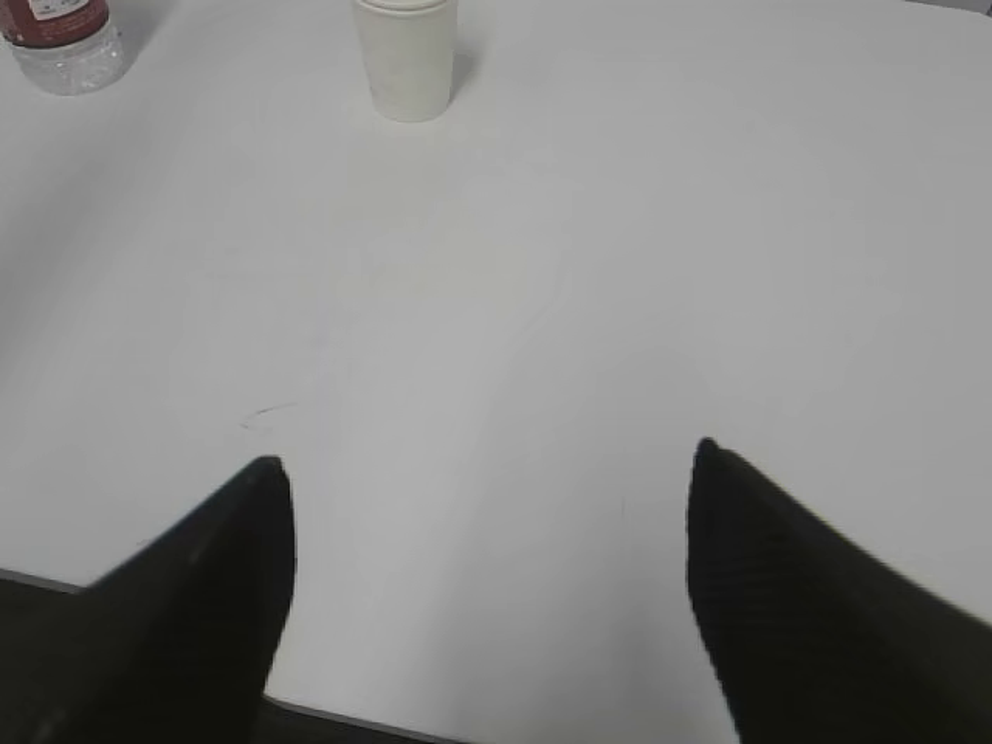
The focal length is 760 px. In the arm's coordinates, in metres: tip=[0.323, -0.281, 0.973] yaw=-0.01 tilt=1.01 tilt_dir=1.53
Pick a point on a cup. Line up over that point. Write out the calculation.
Cup: at (405, 34)
Where the gripper would land: (461, 706)
Error right in the image ≈ -0.035 m
Error up in the image ≈ 0.340 m
Image right, in the arm's axes = (cos(yaw), sin(yaw)) = (cos(-0.01), sin(-0.01)) = (1.000, -0.010)
Image up, in the arm's axes = (-sin(yaw), cos(yaw)) = (0.010, 1.000)
Move = error right * image right + error up * image up = -0.035 * (1.000, -0.010) + 0.340 * (0.010, 1.000) = (-0.032, 0.340) m
Target = tip + move = (0.323, -0.281) + (-0.032, 0.340) = (0.291, 0.059) m
Distance to move = sqrt((-0.032)^2 + 0.340^2) = 0.342 m
Lined up to begin with (within 0.02 m)? 0.342 >= 0.02, so no
